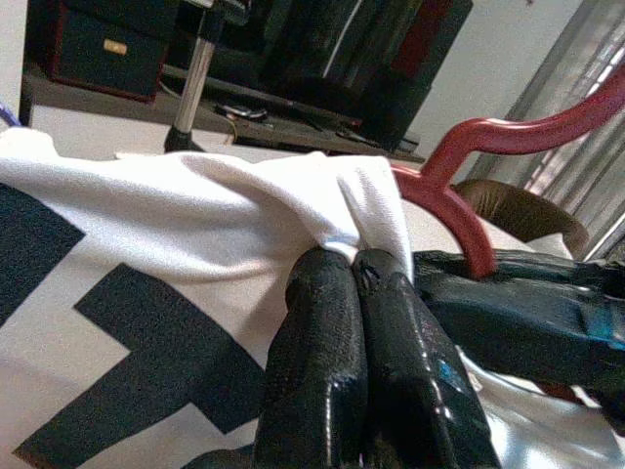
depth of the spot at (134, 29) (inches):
35
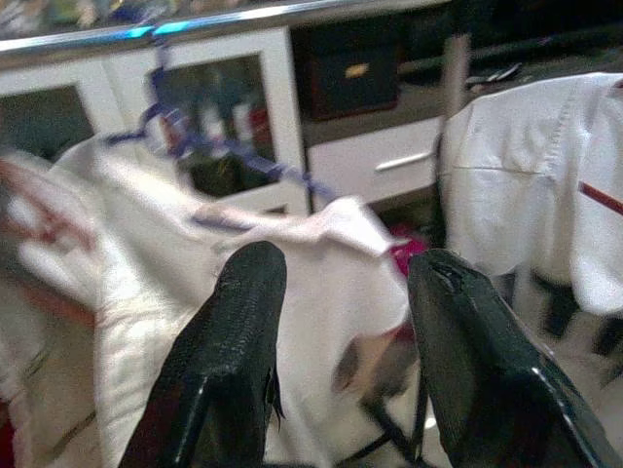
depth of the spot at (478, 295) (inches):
3
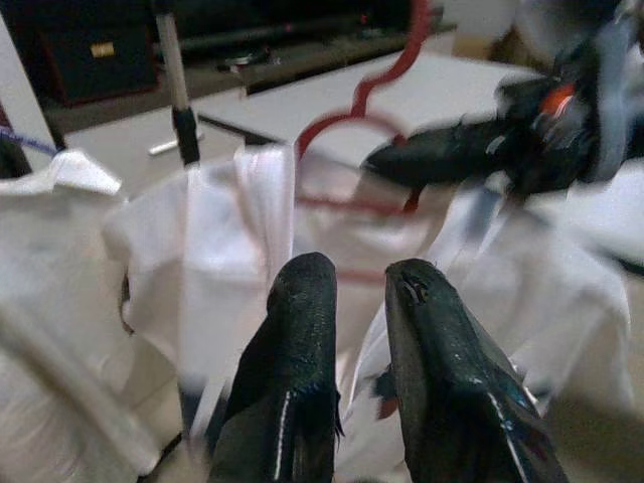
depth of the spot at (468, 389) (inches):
2
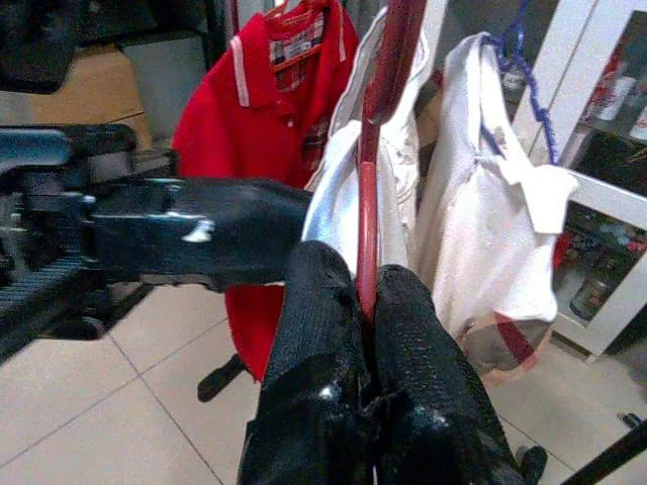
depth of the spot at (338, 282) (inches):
3
